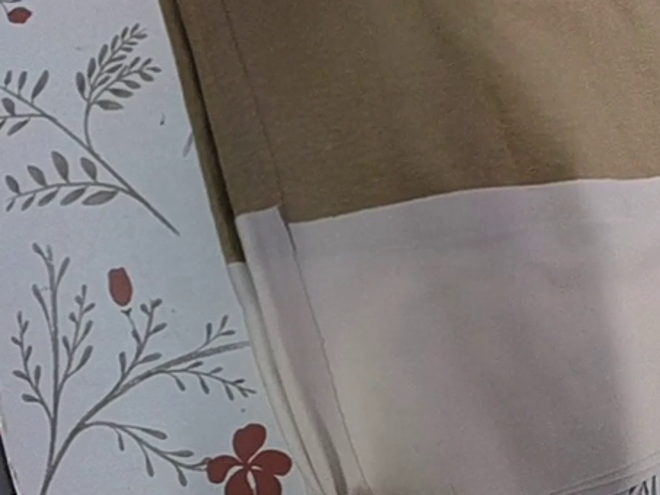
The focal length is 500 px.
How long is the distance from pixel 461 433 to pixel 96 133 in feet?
0.35

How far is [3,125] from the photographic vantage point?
0.352 ft

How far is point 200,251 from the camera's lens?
10.6cm

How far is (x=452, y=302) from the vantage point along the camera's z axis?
103mm

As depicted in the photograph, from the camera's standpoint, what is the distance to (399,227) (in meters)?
0.10

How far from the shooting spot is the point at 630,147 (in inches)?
4.52

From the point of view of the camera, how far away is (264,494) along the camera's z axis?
9.8 cm

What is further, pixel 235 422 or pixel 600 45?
pixel 600 45

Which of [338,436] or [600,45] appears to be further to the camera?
[600,45]

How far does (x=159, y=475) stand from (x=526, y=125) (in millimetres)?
116

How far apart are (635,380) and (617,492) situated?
3.0 cm

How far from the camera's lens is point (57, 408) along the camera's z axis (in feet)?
0.32

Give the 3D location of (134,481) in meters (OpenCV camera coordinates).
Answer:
(-0.043, 0.051, 0.095)

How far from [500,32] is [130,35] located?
0.10m

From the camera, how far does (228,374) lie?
0.334 feet

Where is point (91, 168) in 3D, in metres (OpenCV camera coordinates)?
(-0.056, -0.019, 0.107)

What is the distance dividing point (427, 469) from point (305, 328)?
4.0 cm

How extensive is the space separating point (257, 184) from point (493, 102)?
5.9 centimetres

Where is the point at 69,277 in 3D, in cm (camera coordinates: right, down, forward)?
(-5.9, 0.6, 10.2)

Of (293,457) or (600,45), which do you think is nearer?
(293,457)

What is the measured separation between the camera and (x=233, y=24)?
0.369 ft
